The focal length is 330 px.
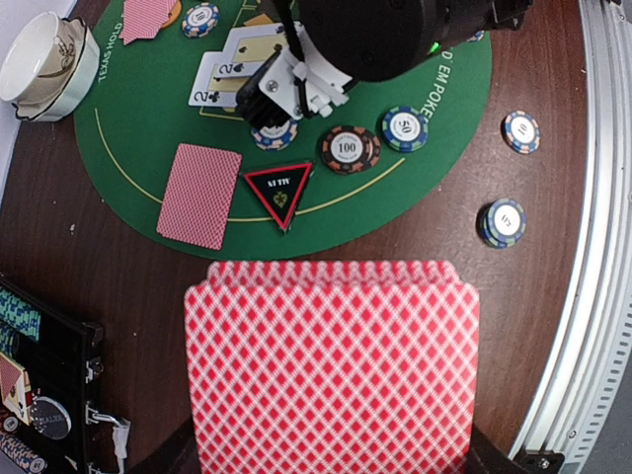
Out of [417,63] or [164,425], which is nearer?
[417,63]

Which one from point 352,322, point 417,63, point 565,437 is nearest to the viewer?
point 352,322

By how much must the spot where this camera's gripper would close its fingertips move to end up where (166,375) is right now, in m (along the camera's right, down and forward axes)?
(-0.160, 0.076, 0.199)

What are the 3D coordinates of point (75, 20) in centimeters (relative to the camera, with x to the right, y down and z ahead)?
(-29.8, -27.1, 25.5)

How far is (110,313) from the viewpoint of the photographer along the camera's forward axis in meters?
0.296

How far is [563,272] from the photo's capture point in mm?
271

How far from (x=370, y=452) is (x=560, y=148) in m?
0.344

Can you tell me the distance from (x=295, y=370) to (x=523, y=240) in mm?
286

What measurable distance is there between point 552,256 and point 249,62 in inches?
13.82

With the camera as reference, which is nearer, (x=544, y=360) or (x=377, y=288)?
(x=377, y=288)

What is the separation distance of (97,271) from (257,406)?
0.326 metres

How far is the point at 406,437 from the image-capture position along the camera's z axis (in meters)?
0.062

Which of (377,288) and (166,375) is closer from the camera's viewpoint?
(377,288)

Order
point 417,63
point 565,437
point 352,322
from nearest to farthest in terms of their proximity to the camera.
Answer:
point 352,322 → point 417,63 → point 565,437

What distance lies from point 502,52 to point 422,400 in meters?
0.359

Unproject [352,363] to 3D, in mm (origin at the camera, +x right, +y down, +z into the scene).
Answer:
(5, 23, 64)

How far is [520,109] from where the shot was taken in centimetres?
27.4

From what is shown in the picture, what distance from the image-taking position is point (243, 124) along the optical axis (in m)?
0.286

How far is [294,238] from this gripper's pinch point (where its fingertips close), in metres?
0.201

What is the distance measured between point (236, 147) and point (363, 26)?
8.29 inches

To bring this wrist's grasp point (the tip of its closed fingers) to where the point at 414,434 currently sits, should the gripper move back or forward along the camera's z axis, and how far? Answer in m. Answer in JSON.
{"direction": "back", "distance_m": 0.031}

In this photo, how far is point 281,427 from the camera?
2.50 inches

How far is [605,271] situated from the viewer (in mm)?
265

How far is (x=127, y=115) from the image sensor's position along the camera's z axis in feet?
0.963

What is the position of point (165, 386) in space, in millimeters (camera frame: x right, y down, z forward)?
(-162, 142, 292)

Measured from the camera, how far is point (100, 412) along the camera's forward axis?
28.0cm

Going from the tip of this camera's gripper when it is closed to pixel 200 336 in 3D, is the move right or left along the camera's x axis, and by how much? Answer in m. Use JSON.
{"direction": "left", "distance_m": 0.027}
